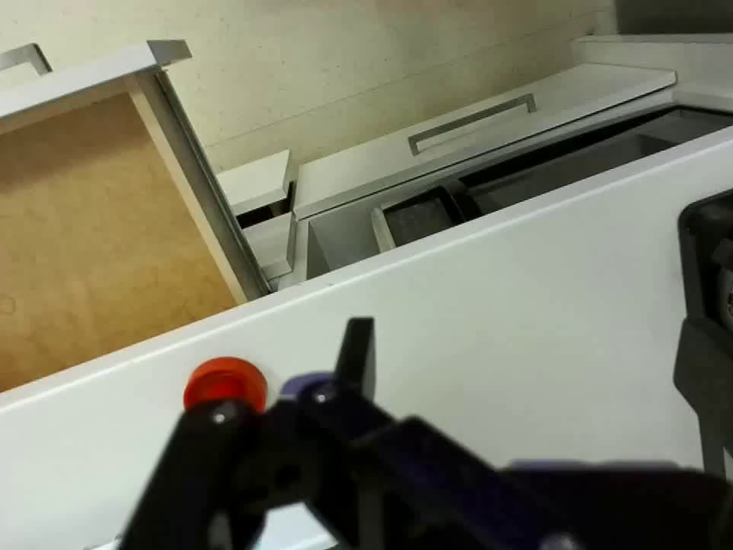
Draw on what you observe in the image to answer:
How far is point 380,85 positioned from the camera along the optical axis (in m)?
1.391

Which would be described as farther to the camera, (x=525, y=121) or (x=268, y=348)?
(x=525, y=121)

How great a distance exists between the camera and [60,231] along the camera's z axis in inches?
24.95

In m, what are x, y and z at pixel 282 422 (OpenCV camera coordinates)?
(-0.017, 0.030, 0.115)

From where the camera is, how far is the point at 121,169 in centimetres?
61.6

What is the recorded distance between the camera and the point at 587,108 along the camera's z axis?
92.1cm

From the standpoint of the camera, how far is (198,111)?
1383 mm

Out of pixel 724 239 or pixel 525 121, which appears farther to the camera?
pixel 525 121

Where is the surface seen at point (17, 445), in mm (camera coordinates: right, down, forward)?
(-317, 156, 545)

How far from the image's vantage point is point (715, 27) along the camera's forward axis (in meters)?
1.005

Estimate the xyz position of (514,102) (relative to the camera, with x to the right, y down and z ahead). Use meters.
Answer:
(0.289, -0.337, 1.074)

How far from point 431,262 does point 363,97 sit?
0.975 meters

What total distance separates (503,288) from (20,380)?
1.857ft

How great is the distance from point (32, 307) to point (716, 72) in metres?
1.001

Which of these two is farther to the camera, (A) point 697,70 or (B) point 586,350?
(A) point 697,70

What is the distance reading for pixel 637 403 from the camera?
0.619 m

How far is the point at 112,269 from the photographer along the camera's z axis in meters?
0.657

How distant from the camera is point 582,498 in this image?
86 mm

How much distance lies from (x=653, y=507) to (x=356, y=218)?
839 mm

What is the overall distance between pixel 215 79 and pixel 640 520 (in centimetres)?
142.6

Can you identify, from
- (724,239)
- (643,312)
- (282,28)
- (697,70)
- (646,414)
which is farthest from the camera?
(282,28)

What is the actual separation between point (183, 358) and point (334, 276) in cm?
15.4

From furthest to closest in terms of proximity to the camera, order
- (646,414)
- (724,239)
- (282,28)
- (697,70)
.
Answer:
(282,28) → (697,70) → (646,414) → (724,239)
